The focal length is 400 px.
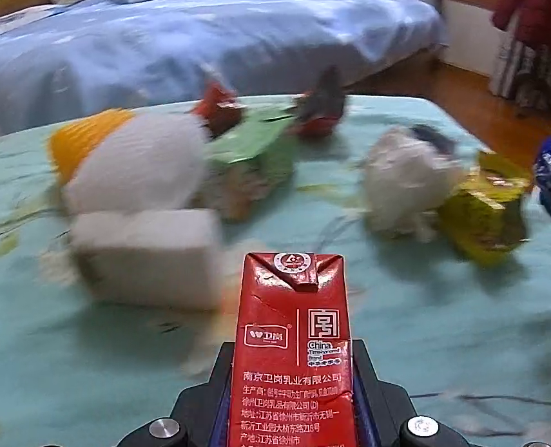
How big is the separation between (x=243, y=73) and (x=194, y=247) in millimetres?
604

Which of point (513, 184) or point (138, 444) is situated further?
point (513, 184)

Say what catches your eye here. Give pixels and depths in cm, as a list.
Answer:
- red carton (295,391): 9.3 cm

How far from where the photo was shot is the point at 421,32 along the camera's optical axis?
151.0 centimetres

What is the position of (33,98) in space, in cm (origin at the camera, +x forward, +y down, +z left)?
(56.1, -21.2, 39.8)

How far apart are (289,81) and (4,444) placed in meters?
0.85

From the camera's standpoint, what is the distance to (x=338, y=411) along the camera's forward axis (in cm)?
8.8

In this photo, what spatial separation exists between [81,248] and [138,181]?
5.3 centimetres

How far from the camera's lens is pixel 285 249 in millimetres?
287

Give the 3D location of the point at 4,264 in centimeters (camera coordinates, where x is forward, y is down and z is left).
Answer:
(27.5, 2.9, 22.0)

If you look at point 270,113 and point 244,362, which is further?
point 270,113

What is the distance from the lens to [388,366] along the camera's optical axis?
0.21 meters

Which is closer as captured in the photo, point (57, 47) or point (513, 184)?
point (513, 184)

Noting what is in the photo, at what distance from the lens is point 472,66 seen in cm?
236.0

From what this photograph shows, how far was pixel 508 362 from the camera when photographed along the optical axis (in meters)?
0.21

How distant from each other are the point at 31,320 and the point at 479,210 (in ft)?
1.05

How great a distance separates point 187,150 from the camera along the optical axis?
0.26m

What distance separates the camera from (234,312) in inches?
9.55
